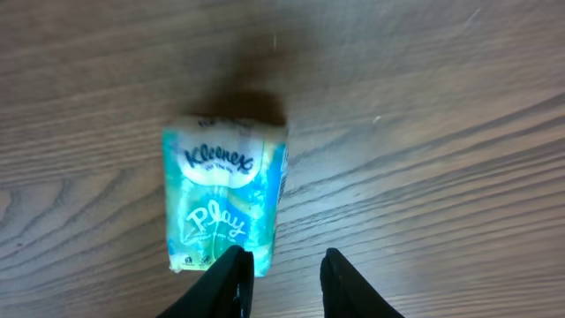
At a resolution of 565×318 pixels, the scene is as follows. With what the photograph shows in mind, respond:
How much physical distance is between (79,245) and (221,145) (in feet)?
0.408

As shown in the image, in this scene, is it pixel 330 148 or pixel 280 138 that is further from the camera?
pixel 330 148

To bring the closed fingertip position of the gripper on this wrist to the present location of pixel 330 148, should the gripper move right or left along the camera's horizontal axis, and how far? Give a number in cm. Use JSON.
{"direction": "right", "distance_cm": 2.5}

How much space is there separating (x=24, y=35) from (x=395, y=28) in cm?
16.0

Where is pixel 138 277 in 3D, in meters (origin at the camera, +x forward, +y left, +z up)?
(0.181, 0.092, -0.075)

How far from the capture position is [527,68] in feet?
0.419

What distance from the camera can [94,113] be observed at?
0.137 meters

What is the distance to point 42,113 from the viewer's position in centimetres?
13.7

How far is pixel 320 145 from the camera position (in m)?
0.144

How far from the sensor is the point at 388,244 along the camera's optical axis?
0.169 metres

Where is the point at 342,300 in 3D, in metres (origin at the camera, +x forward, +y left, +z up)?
(0.070, -0.015, -0.035)

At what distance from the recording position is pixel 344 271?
0.075 metres

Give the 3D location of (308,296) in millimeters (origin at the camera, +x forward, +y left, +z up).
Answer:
(187, -17, -90)

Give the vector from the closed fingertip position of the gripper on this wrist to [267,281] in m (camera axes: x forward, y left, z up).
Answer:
(0.087, 0.009, -0.044)

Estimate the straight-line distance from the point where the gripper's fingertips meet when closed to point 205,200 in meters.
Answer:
0.048

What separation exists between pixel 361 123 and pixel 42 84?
5.93 inches

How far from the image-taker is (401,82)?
0.429 ft

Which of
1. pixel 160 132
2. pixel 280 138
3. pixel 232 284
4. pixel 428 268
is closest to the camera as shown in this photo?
pixel 232 284

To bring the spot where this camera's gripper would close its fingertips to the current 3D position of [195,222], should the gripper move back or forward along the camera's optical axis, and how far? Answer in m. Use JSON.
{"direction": "forward", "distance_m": 0.034}

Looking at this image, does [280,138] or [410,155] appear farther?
[410,155]

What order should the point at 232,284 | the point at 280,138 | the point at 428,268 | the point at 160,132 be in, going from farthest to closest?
1. the point at 428,268
2. the point at 160,132
3. the point at 280,138
4. the point at 232,284

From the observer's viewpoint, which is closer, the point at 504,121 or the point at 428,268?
the point at 504,121

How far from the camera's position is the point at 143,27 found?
0.122 metres

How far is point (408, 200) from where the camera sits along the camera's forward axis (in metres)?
0.156

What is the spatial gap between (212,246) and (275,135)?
0.061 metres

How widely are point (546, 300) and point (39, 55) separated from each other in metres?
0.321

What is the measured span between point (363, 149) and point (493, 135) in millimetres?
65
